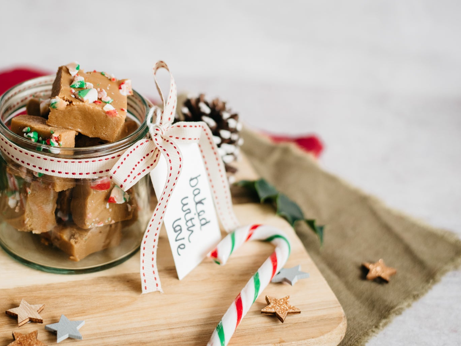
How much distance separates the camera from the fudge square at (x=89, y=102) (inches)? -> 15.1 in
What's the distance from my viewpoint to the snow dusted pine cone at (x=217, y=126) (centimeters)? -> 49.2 cm
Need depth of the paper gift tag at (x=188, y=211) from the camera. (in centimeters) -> 42.2 cm
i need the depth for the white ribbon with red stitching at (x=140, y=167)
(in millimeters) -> 390 mm
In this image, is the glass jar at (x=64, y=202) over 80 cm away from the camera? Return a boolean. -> false
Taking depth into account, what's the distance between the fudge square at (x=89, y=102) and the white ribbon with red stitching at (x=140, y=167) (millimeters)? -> 43 mm
